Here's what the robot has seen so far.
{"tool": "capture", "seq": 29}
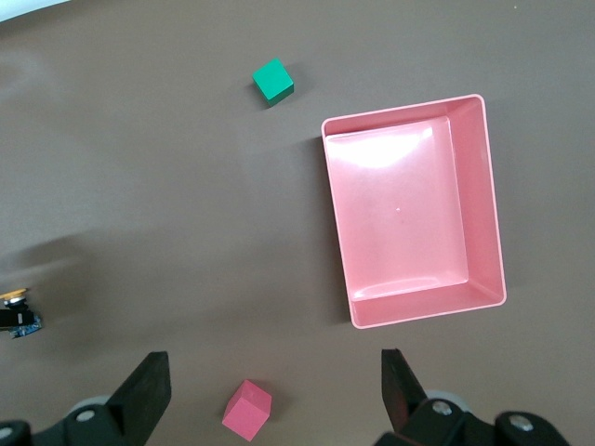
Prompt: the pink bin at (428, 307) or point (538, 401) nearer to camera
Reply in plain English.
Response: The nearer one is the pink bin at (428, 307).

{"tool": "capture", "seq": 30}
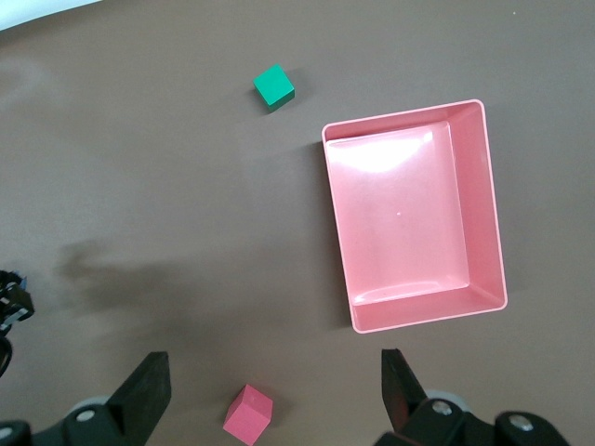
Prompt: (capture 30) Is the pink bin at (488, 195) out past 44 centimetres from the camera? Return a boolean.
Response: true

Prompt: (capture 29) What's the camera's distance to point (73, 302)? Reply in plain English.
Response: Estimated at 64.6 centimetres.

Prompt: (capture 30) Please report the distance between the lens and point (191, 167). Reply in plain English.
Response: The depth is 62.4 centimetres.

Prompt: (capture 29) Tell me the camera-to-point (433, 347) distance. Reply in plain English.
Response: The depth is 66.1 centimetres.

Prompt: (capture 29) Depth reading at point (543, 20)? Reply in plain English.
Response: Approximately 59.7 centimetres.

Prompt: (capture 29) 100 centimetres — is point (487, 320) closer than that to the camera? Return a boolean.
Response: true

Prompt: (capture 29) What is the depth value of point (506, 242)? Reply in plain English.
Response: Depth: 64.0 centimetres.

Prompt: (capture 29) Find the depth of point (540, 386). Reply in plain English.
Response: Close to 67.2 centimetres.

